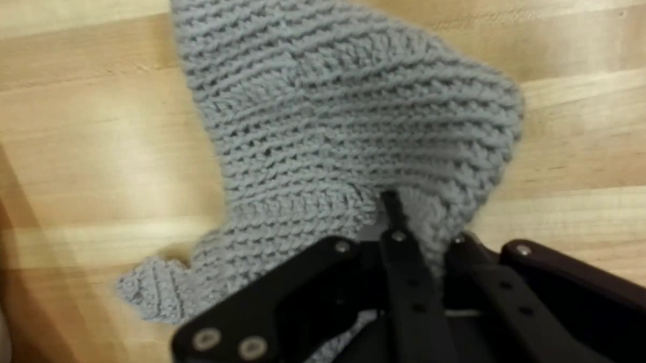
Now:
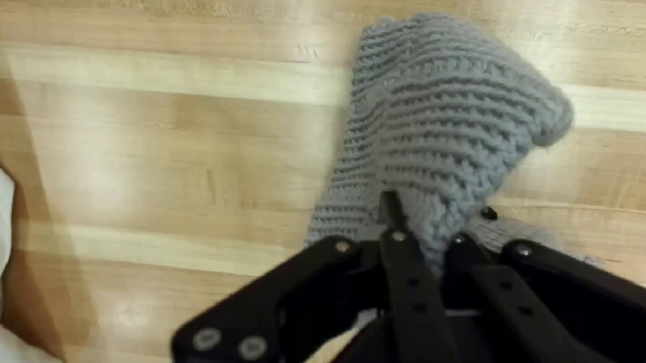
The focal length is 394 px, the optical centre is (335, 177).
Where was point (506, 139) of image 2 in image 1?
moved
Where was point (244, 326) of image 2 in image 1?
on the gripper
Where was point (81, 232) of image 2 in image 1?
[78, 234]
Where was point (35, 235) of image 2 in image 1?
[25, 247]
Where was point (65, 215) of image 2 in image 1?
[54, 215]
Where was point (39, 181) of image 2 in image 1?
[12, 176]
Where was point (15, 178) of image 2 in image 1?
out of view
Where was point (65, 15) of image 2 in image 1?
out of view
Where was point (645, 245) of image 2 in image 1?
out of view
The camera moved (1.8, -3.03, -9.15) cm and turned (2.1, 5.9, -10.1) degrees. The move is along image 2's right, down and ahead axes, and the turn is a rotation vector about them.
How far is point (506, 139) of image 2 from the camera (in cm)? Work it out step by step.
In image 1: it moved, so can't triangulate
Depth by eye: about 13.3 cm
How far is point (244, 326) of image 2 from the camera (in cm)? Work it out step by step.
In image 1: it moves with the camera, so can't triangulate
Depth by eye: about 8.6 cm
